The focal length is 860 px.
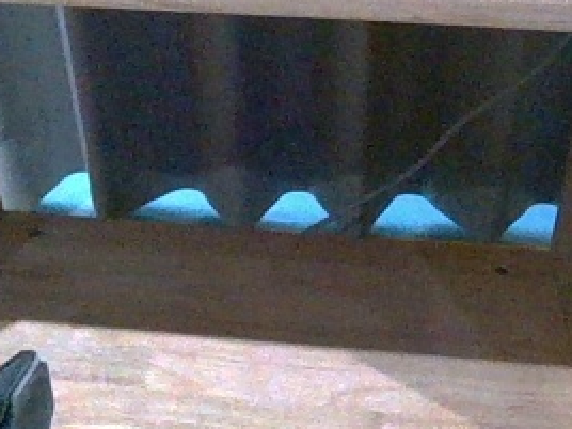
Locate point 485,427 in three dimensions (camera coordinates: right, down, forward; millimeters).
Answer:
(148, 158, 629)

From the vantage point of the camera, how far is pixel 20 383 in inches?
3.69

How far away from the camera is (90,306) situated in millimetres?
753

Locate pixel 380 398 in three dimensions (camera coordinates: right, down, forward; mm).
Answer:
(74, 142, 659)

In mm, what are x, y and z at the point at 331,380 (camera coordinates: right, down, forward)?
(37, 132, 677)

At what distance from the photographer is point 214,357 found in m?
0.702

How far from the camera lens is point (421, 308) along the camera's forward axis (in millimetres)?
747

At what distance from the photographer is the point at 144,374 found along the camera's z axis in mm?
685

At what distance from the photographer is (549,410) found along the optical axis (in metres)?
0.638

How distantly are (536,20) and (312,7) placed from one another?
0.354 ft

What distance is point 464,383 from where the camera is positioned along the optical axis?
26.31 inches

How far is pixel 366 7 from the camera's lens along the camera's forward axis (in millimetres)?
410

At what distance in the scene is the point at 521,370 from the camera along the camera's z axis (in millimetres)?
678
